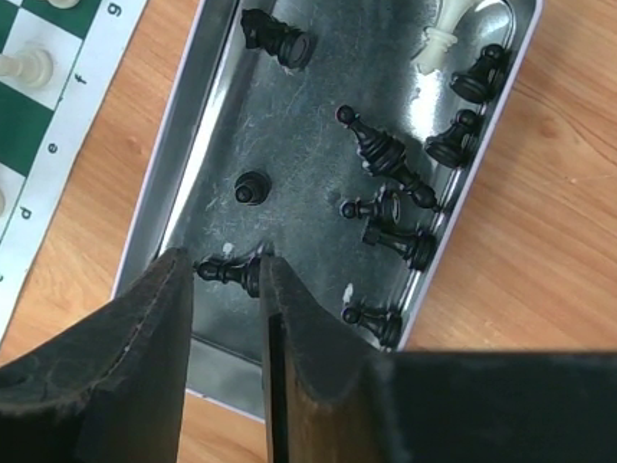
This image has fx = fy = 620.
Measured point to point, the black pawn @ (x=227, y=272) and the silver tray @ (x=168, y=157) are 0.062 m apart.
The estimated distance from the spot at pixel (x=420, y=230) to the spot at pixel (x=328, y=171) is 0.047 m.
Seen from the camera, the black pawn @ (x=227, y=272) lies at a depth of 0.282 m.
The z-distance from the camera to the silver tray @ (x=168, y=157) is 0.252 m.
